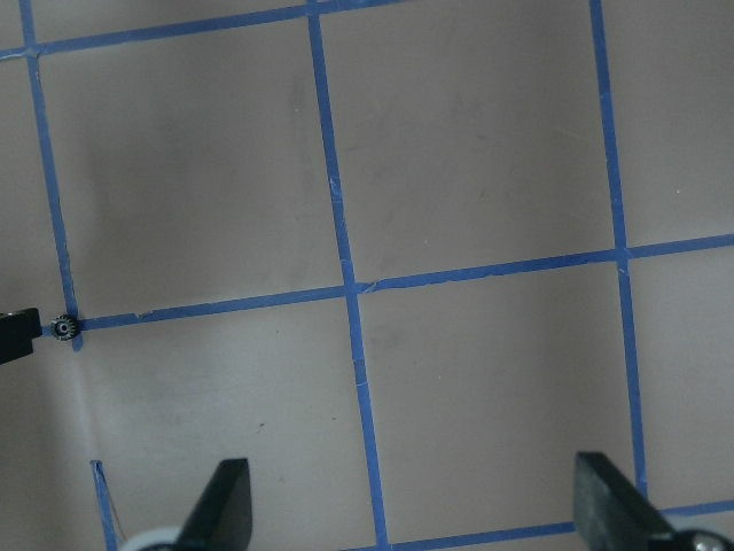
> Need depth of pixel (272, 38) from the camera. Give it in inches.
17.7 inches
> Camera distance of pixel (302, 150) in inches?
18.0 inches
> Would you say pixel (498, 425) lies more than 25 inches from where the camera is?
nope
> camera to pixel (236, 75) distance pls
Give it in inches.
17.8 inches
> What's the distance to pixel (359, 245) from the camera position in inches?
18.2 inches
